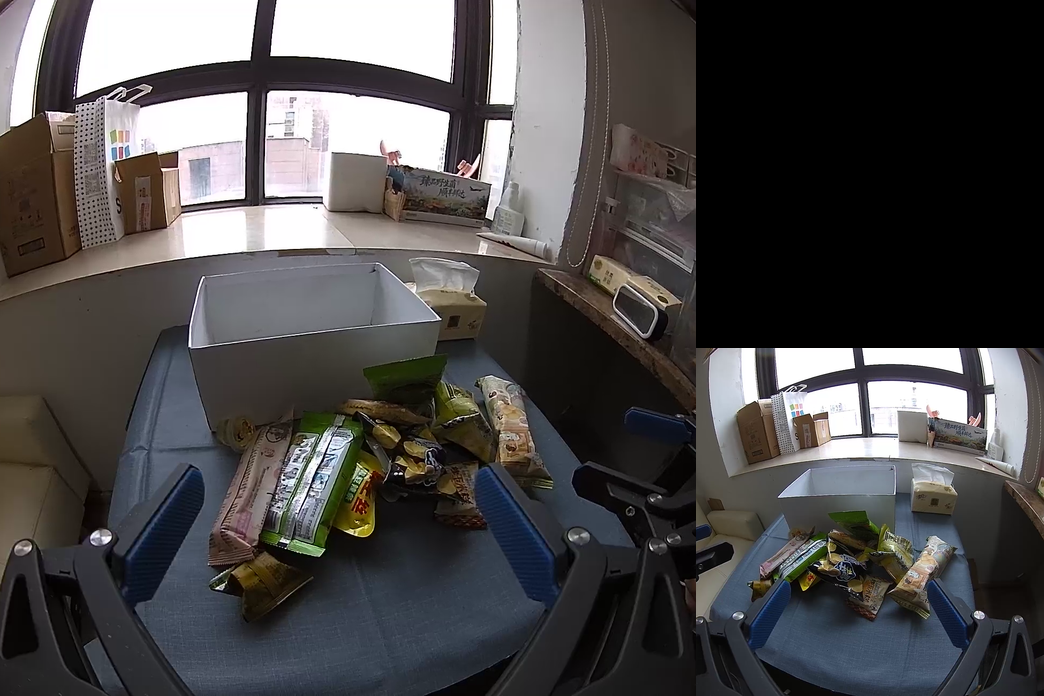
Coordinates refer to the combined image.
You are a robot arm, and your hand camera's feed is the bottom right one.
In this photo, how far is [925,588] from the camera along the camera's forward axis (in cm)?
23.8

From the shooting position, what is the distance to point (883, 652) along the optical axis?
195 millimetres

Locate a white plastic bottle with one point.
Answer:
[995,446]

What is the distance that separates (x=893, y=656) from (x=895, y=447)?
2.439ft

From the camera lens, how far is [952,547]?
1.071ft

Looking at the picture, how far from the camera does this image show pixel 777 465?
0.62 metres

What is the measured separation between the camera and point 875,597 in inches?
10.29

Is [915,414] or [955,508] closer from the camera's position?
[955,508]

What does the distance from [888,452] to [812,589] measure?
0.56 metres

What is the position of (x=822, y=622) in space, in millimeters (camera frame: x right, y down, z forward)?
(-80, 173, 238)

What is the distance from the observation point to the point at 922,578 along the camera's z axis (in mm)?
250

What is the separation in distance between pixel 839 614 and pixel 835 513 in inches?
7.16

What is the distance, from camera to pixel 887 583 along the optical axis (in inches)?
11.11

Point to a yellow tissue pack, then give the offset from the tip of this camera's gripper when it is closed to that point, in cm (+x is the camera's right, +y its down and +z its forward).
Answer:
[934, 498], offset (19.6, -11.6, 32.6)

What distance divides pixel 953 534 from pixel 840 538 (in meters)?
0.30

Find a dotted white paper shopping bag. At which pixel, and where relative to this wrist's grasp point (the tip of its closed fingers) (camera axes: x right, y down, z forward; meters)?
[788, 423], offset (-0.437, -0.617, 0.601)

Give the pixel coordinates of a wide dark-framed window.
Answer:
[865,393]

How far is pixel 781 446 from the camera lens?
0.81 metres

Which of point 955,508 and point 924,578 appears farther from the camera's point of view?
point 955,508

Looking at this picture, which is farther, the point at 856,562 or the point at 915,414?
the point at 915,414

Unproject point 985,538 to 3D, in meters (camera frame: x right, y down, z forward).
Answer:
(0.551, 0.065, 0.640)
